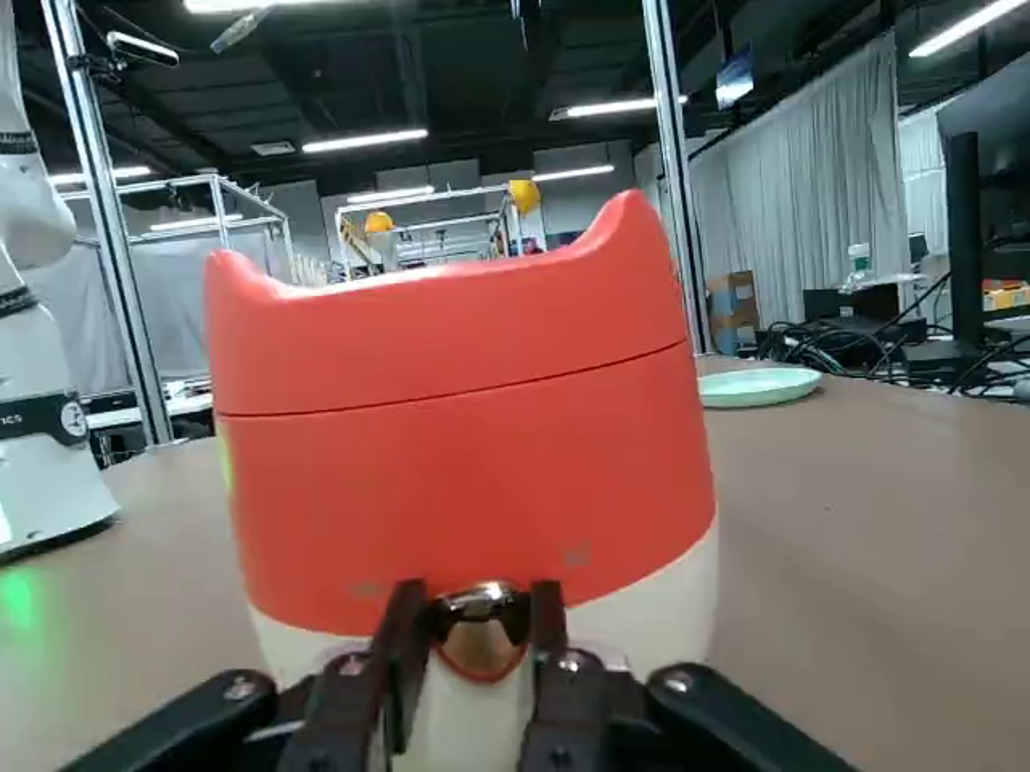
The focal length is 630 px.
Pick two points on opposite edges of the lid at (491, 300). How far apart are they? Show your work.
True span ≈ 13.8 cm
Edge pixels: (210, 341), (673, 274)
Span in the image = √((673 - 210)² + (341 - 274)²) = 468 px
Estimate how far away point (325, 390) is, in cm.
15.6
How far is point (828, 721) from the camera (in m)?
0.227
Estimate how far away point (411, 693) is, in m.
0.124
